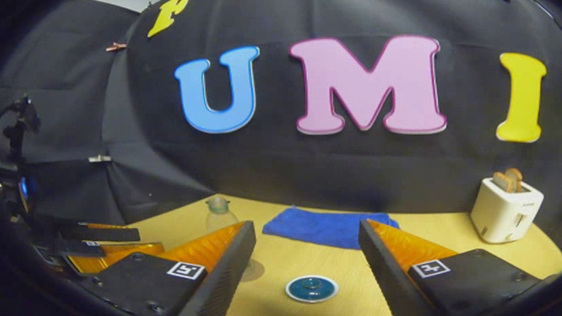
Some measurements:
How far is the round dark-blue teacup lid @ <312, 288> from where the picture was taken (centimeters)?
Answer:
28.8 cm
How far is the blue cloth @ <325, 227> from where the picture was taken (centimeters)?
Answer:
52.6 cm
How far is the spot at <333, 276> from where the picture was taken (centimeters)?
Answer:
33.8 cm
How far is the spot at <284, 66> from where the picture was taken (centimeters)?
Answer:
46.9 cm
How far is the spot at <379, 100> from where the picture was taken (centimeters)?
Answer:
40.9 cm
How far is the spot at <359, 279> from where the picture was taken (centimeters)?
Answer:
31.0 cm
